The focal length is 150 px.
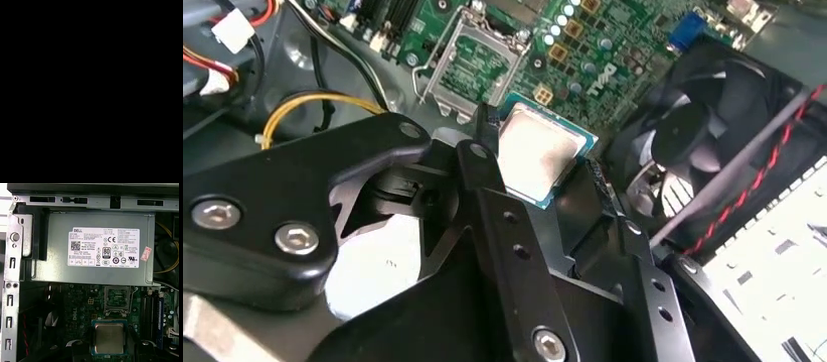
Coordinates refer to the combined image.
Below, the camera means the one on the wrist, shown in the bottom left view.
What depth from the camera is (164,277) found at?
29.6 cm

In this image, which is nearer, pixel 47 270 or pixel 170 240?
pixel 47 270

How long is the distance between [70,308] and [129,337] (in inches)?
7.63

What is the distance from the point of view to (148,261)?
155 millimetres

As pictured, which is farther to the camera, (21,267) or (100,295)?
(100,295)

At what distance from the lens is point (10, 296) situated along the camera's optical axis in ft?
0.504

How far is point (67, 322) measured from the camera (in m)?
0.306

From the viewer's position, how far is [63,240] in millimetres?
165

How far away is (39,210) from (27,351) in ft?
0.492

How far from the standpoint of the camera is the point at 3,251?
0.993 feet

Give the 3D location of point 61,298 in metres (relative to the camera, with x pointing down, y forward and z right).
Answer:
(0.047, 0.278, -0.052)

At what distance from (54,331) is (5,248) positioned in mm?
199

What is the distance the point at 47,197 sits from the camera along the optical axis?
0.158m

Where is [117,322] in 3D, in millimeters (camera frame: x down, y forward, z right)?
(53, 153, 30)

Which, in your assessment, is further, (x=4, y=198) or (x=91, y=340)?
(x=4, y=198)

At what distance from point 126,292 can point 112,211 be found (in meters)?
0.181

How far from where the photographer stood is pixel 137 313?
0.293 meters
